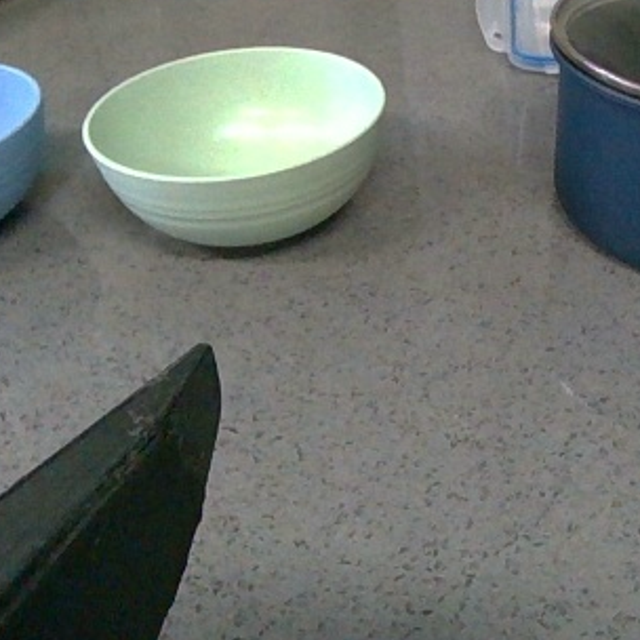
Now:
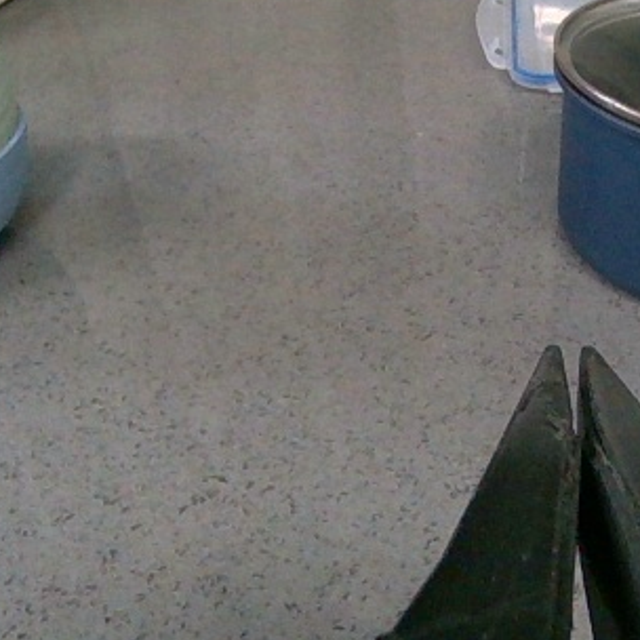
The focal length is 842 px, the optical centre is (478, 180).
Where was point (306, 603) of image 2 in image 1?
[312, 542]
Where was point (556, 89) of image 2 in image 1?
[553, 70]
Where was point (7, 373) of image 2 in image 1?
[25, 335]
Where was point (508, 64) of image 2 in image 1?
[507, 47]
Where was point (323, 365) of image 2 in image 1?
[328, 326]
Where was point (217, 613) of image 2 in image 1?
[230, 549]
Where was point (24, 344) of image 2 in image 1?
[40, 308]
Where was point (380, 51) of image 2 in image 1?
[381, 36]
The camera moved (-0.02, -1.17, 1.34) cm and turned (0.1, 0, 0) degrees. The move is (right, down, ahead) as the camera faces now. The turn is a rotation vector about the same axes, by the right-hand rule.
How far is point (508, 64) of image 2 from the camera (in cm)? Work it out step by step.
In image 1: (507, 47)
Lens distortion: small
Corrected for the turn = (507, 47) rotated by (-0.1, 0, 0) degrees = (507, 49)
Disparity in y = 49 - 64 = -15 px
Pixels from centre = 49 - 180 = -131 px
Depth = (focal length * move down - pixels from centre * move ahead) / disparity = (842 * (-1.17) - (-131) * 1.34) / (-15) = (-985.14 - (-175.54)) / (-15) = -809.6 / (-15) = 54.0 cm
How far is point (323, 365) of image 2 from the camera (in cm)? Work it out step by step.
In image 1: (328, 326)
Lens distortion: small
Corrected for the turn = (328, 326) rotated by (-0.1, 0, 0) degrees = (328, 328)
Disparity in y = 328 - 365 = -37 px
Pixels from centre = 328 - 180 = 148 px
Depth = (focal length * move down - pixels from centre * move ahead) / disparity = (842 * (-1.17) - 148 * 1.34) / (-37) = (-985.14 - 198.32) / (-37) = -1183.46 / (-37) = 32.0 cm
